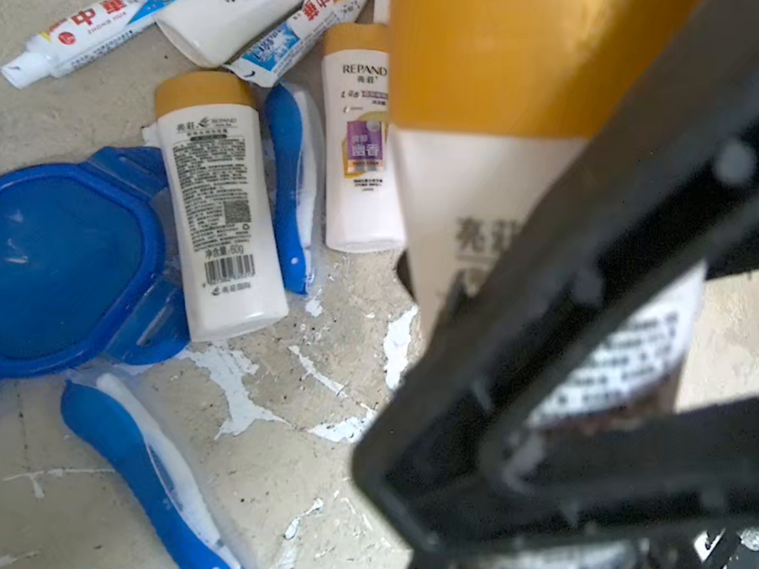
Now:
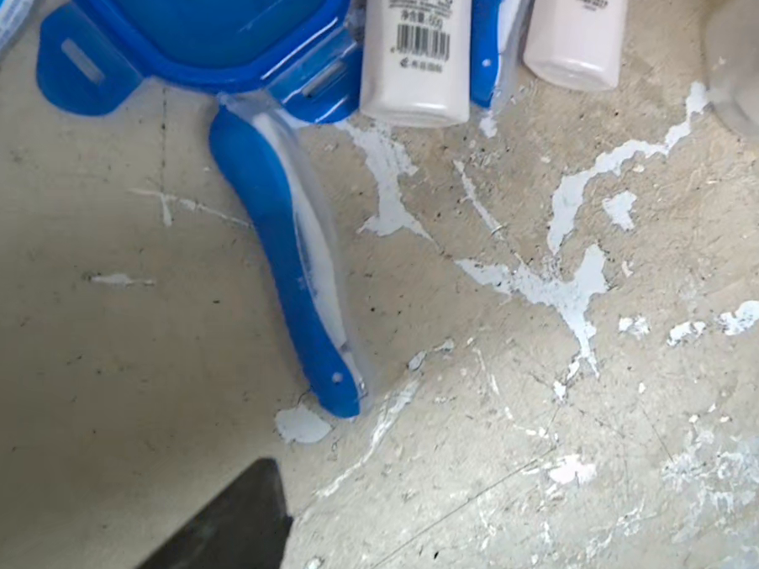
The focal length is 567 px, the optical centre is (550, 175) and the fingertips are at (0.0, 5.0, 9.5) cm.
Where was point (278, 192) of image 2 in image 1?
[130, 434]
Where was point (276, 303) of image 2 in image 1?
[150, 528]
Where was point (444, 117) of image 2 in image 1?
[265, 319]
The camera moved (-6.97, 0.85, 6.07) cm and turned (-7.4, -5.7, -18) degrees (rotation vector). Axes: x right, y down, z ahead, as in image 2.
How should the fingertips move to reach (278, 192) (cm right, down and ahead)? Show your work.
Match in image 1: (130, 434)
Lens distortion: small
With the camera's turn undone = (130, 434) rotated by (7.4, 5.7, 18) degrees = (181, 220)
Shift in x = 181 - 278 = -97 px
Pixels from centre = 181 - 550 = -369 px
Depth = (focal length * move right - pixels from centre * move ahead) / shift = (567 * (-6.97) - (-369) * 6.07) / (-97) = (-3951.99 - (-2239.83)) / (-97) = -1712.16 / (-97) = 17.7 cm
Right of the camera = (x - centre x) * depth / focal length = (278 - 550) * 17.7 / 567 = -8.5 cm
Down from the camera = (y - centre y) * depth / focal length = (192 - 175) * 17.7 / 567 = 0.5 cm
Offset = (right, down, depth) - fingertips = (-8.5, 0.5, 17.7) - (0.0, 5.0, 9.5) = (-8.5, -4.5, 8.2) cm
If I closed now, would that point be between the fingertips? no
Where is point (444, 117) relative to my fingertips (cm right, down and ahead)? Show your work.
Match in image 1: (265, 319)
Lens distortion: small
With the camera's turn undone = (265, 319) rotated by (7.4, 5.7, 18) degrees = (318, 159)
Shift in x = 318 - 444 = -126 px
Pixels from centre = 318 - 550 = -232 px
Depth = (focal length * move right - pixels from centre * move ahead) / shift = (567 * (-6.97) - (-232) * 6.07) / (-126) = (-3951.99 - (-1408.24)) / (-126) = -2543.75 / (-126) = 20.2 cm
Right of the camera: about -3.8 cm
Down from the camera: about -1.9 cm
Offset = (right, down, depth) - fingertips = (-3.8, -1.9, 20.2) - (0.0, 5.0, 9.5) = (-3.8, -6.9, 10.7) cm
If I closed now, would that point be between the fingertips? no
